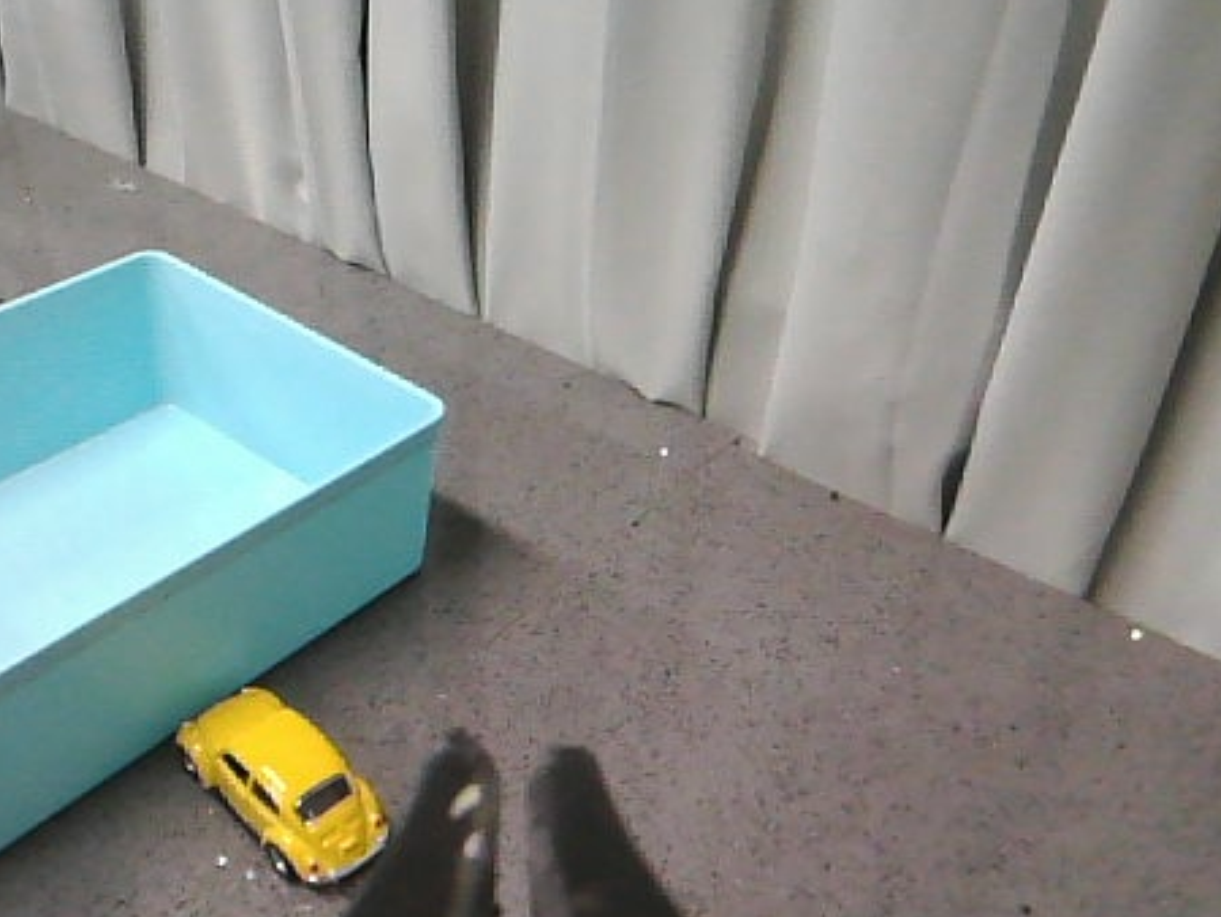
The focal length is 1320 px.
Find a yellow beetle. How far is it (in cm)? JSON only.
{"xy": [316, 815], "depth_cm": 53.4}
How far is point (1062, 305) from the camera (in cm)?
62.3
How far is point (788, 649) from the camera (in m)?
0.663
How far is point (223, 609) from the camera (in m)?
0.579
